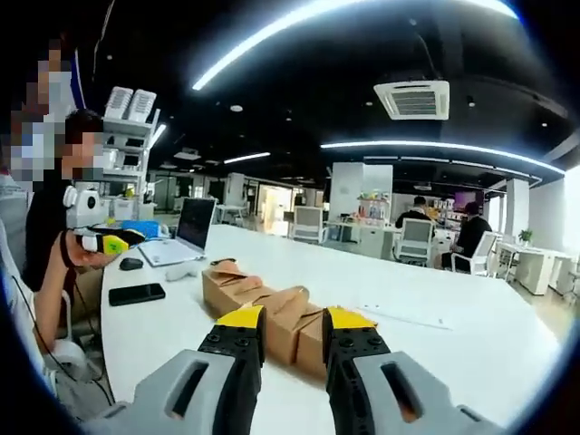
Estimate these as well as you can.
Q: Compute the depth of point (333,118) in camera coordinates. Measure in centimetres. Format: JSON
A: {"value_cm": 310.9}
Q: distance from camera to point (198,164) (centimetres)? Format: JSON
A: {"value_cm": 513.5}
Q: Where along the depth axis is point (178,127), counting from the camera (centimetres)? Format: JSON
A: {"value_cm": 354.1}
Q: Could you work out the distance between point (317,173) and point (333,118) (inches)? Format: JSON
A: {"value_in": 103.0}
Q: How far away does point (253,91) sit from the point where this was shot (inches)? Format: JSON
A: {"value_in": 97.4}
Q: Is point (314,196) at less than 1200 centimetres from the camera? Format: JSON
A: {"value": true}
